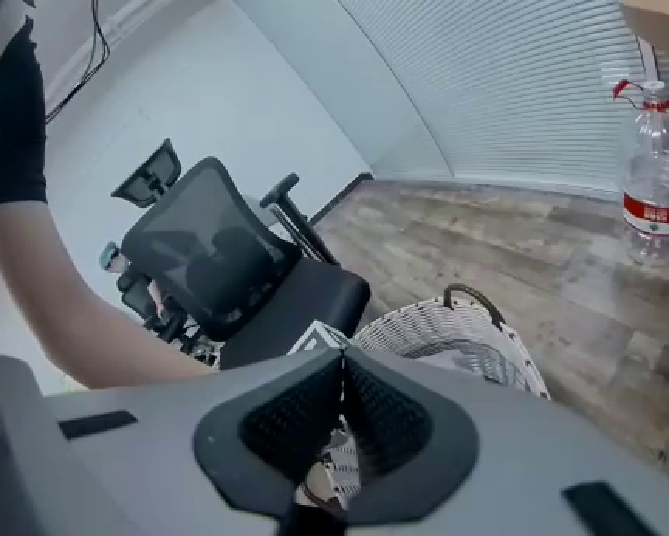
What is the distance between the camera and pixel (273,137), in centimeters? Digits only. 202.3
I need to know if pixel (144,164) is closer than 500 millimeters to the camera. no
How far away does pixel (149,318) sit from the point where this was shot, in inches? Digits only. 84.1
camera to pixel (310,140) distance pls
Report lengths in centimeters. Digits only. 210.3
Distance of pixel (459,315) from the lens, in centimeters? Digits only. 42.2
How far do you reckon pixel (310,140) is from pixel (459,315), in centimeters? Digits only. 220.9
